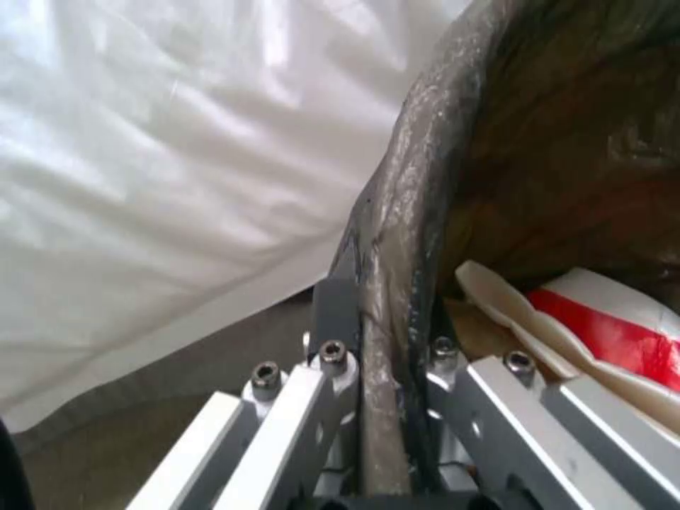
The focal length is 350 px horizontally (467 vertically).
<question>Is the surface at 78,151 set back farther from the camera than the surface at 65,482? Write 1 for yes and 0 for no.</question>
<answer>0</answer>
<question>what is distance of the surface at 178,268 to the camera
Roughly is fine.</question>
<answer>12 inches, roughly.</answer>
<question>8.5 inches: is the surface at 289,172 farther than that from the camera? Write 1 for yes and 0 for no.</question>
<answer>1</answer>
